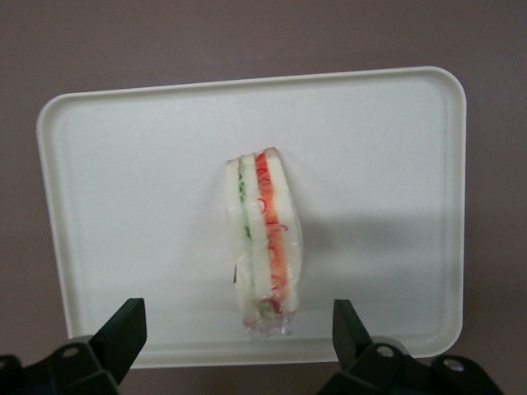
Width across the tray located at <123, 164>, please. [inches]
Approx. 10.7 in
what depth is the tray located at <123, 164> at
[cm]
Approx. 29.8 cm
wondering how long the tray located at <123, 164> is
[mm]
Approx. 389 mm
